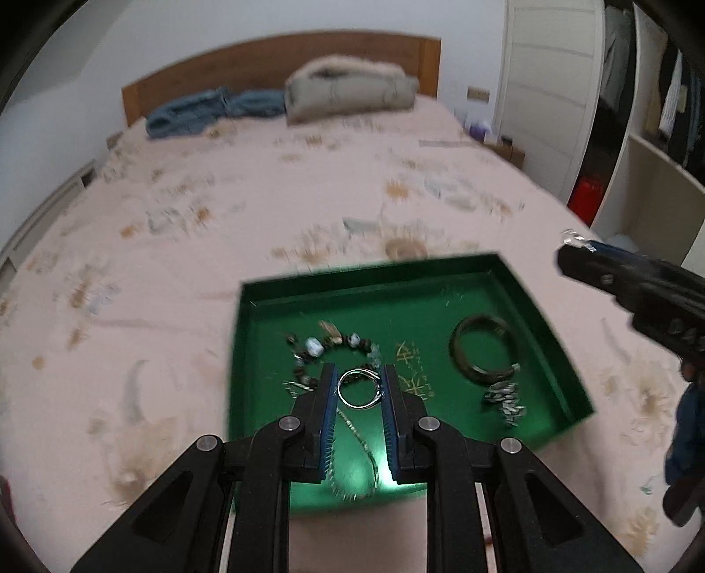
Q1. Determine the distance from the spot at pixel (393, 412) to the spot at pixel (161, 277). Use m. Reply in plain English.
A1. Going straight from the spot at pixel (393, 412) to the spot at pixel (161, 277) covers 0.370 metres.

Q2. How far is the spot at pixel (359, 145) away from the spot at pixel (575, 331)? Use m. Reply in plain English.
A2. The Euclidean distance from the spot at pixel (359, 145) to the spot at pixel (575, 331) measures 0.693 metres.

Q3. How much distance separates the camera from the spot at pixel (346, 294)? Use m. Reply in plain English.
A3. The spot at pixel (346, 294) sits 0.293 metres from the camera.

